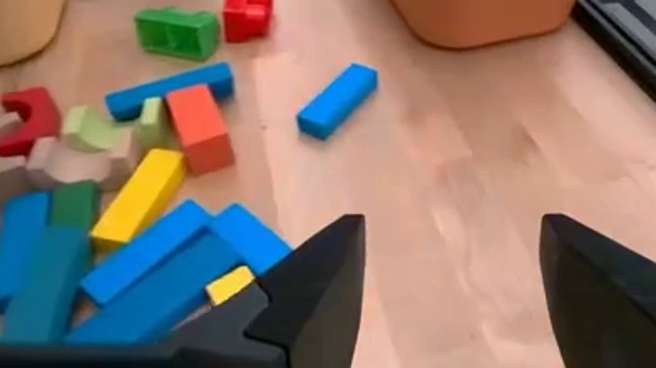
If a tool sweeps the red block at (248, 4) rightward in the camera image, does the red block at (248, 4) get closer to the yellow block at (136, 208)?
no
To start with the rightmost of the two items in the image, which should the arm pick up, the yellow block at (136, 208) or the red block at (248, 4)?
the red block
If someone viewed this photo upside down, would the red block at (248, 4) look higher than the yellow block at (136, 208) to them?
no
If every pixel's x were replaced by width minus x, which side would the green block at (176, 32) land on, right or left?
right
